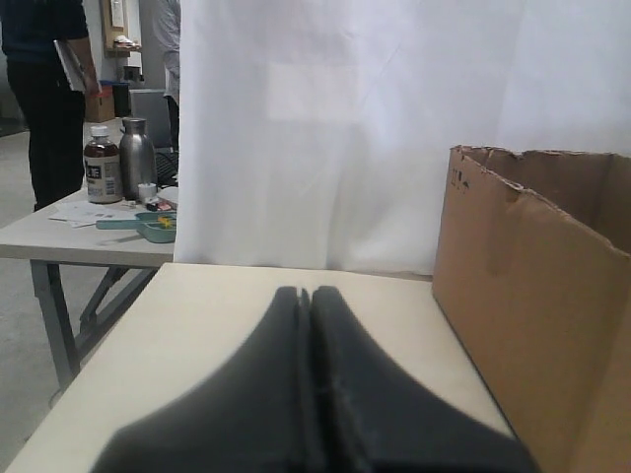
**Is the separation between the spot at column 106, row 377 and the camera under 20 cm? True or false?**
false

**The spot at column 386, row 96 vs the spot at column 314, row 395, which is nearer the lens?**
Looks like the spot at column 314, row 395.

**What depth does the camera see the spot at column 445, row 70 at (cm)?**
Somewhere near 64 cm.

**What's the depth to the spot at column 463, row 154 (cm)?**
Around 57 cm.

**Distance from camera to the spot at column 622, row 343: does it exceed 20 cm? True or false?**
true

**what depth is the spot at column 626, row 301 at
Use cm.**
30 cm from the camera.

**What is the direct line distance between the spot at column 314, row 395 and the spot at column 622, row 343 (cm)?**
They're about 29 cm apart.

